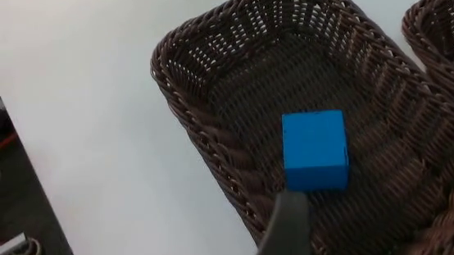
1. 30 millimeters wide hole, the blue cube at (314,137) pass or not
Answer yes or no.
No
